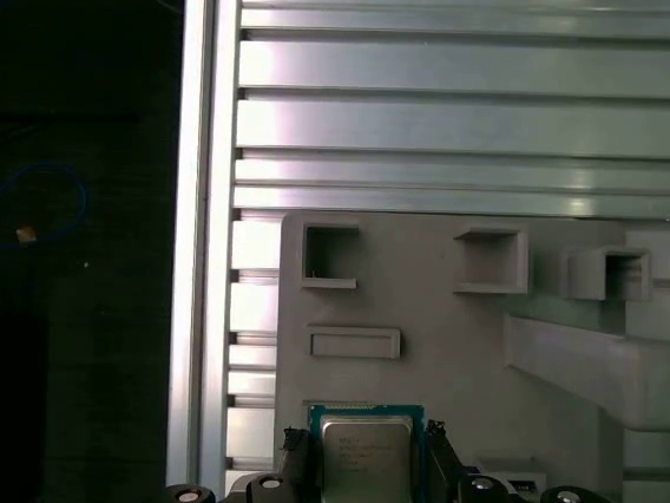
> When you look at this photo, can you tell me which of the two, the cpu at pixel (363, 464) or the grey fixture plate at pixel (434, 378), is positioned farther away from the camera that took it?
grey fixture plate
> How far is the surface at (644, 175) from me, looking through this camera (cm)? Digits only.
30.1
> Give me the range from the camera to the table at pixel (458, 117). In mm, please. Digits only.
305
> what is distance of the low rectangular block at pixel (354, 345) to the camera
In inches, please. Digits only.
11.1
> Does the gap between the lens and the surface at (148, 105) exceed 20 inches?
Yes.
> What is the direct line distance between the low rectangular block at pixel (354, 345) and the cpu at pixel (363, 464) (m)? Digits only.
0.136
